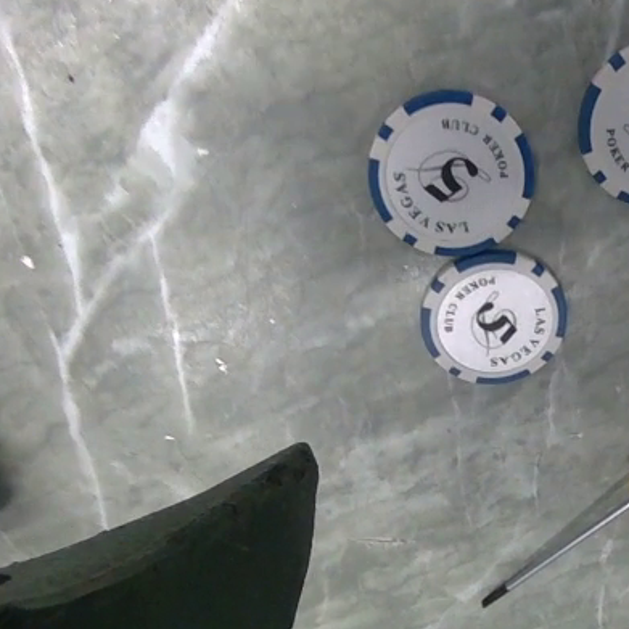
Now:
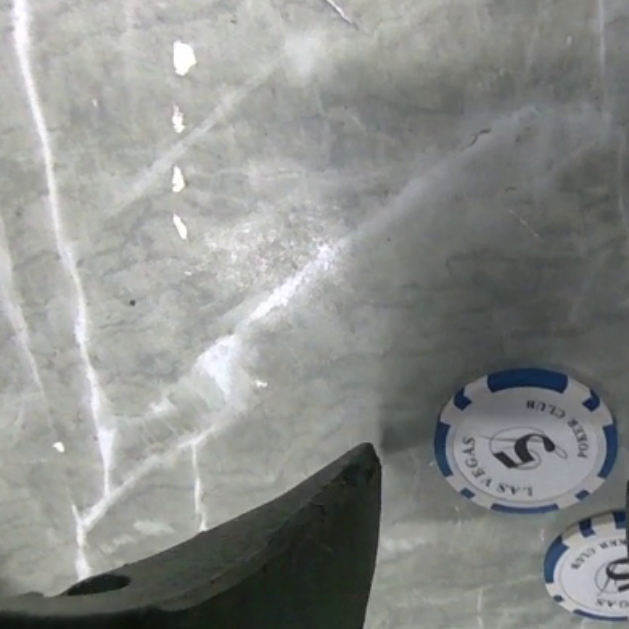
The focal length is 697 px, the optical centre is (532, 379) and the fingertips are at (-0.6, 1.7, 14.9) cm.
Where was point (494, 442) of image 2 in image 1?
[422, 174]
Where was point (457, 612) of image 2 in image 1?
[431, 396]
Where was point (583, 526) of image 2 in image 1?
[525, 262]
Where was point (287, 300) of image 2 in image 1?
[209, 51]
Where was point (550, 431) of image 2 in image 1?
[470, 152]
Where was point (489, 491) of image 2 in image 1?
[429, 233]
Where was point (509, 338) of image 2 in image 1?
[413, 59]
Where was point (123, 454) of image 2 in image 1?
[88, 260]
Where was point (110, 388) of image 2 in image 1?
[65, 183]
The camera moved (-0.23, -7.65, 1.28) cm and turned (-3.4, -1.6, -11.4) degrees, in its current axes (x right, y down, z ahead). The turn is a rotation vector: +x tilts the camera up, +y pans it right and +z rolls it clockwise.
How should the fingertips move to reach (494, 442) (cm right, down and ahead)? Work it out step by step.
Same point in image 1: (422, 174)
Lens distortion: small
Corrected for the turn = (422, 174) rotated by (3.4, 1.6, 11.4) degrees = (487, 113)
Parallax in y = 113 - 442 = -329 px
Pixels from centre = 113 - 379 = -266 px
Depth = (focal length * move down - pixels from centre * move ahead) / parallax = (697 * (-7.65) - (-266) * 1.28) / (-329) = (-5332.05 - (-340.48)) / (-329) = -4991.57 / (-329) = 15.2 cm
Right of the camera = (x - centre x) * depth / focal length = (494 - 532) * 15.2 / 697 = -0.8 cm
Down from the camera = (y - centre y) * depth / focal length = (442 - 379) * 15.2 / 697 = 1.4 cm
From the fingertips = (right, down, depth) - fingertips = (-0.8, 1.4, 15.2) - (-0.6, 1.7, 14.9) = (-0.2, -0.3, 0.3) cm
Between the fingers? yes
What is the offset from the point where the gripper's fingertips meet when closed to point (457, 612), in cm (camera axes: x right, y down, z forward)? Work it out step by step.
Same point in image 1: (431, 396)
Lens distortion: small
Corrected for the turn = (431, 396) rotated by (3.4, 1.6, 11.4) degrees = (453, 337)
Parallax in y = 337 - 612 = -275 px
Pixels from centre = 337 - 379 = -42 px
Depth = (focal length * move down - pixels from centre * move ahead) / parallax = (697 * (-7.65) - (-42) * 1.28) / (-275) = (-5332.05 - (-53.76)) / (-275) = -5278.29 / (-275) = 19.2 cm
Right of the camera = (x - centre x) * depth / focal length = (457 - 532) * 19.2 / 697 = -2.1 cm
Down from the camera = (y - centre y) * depth / focal length = (612 - 379) * 19.2 / 697 = 6.4 cm
From the fingertips = (right, down, depth) - fingertips = (-2.1, 6.4, 19.2) - (-0.6, 1.7, 14.9) = (-1.5, 4.7, 4.3) cm
Between the fingers? no
